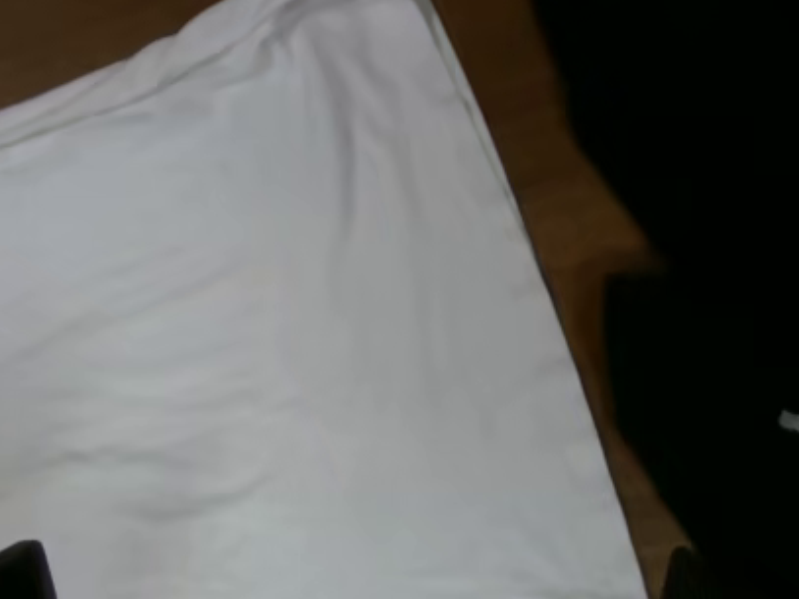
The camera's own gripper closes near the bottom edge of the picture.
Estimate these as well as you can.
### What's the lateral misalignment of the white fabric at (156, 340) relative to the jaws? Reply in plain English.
It's 14.4 cm to the left.

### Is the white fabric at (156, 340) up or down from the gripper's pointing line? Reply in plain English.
It's down in the gripper's frame.

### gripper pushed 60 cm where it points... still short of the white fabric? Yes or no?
No.

